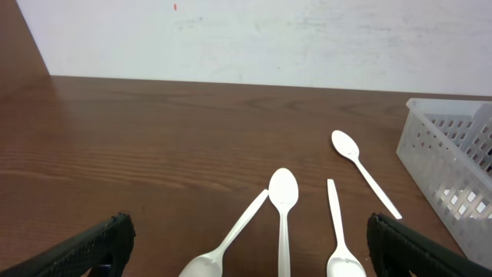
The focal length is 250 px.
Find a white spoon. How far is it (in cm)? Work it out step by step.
Position in the image: (344, 143)
Opposite edges: (334, 132), (401, 215)
Size in pixels = sqrt((401 - 334)^2 + (215 - 132)^2) = 107 px
Physical size: about 16.0 cm
Distance from the camera = focal length * physical size / size in pixels = 250 * 16.0 / 107 = 37.4 cm
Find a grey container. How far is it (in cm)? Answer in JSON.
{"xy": [444, 146], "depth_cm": 27.7}
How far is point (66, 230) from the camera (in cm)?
27.5
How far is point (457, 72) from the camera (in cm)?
54.6
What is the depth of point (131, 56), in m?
0.595
